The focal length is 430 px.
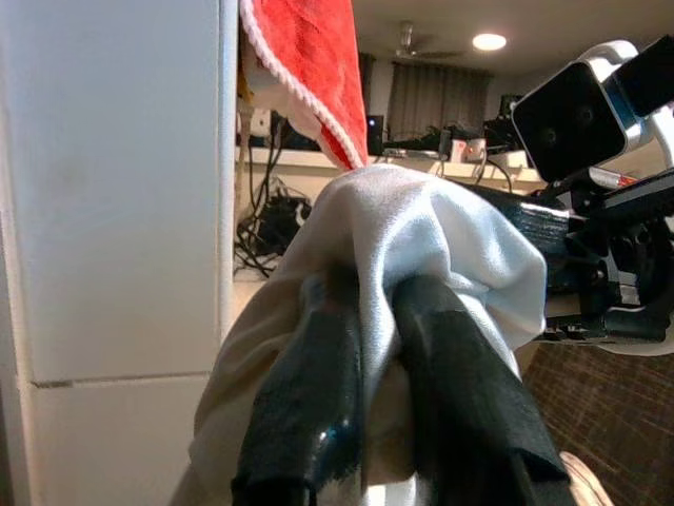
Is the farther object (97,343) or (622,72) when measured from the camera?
(97,343)

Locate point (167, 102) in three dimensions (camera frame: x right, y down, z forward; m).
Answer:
(-0.108, -0.093, 0.267)

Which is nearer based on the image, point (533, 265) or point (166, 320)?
point (533, 265)

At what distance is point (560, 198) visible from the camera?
0.14 m

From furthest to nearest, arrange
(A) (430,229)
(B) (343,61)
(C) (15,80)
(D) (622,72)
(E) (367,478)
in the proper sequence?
(B) (343,61) → (C) (15,80) → (D) (622,72) → (A) (430,229) → (E) (367,478)

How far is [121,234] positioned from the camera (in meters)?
0.27

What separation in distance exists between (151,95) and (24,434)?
0.23 m

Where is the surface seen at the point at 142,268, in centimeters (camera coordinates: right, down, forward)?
(-13.1, 1.1, 28.3)

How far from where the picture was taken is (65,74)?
0.24 metres

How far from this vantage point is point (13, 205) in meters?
0.25

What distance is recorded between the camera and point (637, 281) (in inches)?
5.55

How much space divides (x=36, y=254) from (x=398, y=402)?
0.27m

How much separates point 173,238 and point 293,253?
0.20 metres

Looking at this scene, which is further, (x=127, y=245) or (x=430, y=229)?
(x=127, y=245)

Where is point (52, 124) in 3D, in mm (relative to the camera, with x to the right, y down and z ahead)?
(-168, -74, 249)

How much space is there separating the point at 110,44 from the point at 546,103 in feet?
0.79

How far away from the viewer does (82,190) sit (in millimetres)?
261

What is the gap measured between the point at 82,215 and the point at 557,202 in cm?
26.3

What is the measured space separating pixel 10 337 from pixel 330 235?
26.5cm

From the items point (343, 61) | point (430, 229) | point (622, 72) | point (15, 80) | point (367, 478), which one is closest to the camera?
point (367, 478)

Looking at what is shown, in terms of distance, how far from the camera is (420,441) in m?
0.06

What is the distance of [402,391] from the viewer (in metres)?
0.07

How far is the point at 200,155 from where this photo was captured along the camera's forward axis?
0.28m
